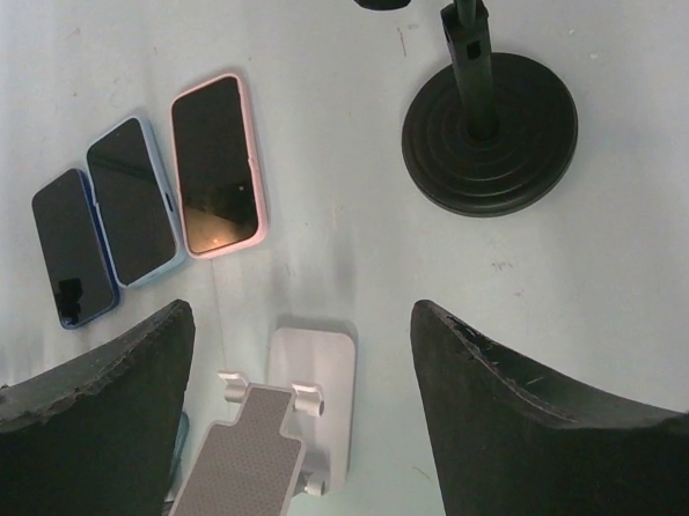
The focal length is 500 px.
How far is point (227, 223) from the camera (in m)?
0.40
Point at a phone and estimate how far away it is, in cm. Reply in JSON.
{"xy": [218, 175], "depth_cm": 41.2}
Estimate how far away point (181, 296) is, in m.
0.42
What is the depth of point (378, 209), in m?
0.37
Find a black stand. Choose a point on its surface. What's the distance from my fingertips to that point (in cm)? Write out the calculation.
Where the fingertips would meet: pixel (300, 308), depth ≈ 14.9 cm
Black stand: pixel (491, 120), depth ≈ 30.0 cm
Ahead = object depth − fingertip depth = 30.0 − 14.9 = 15.1 cm
Right of the fingertips ≈ 11.5 cm
Down from the fingertips ≈ -9.5 cm
Total distance = √(ahead² + right² + down²) = √(15.1² + 11.5² + (-9.5)²) = 21.2 cm
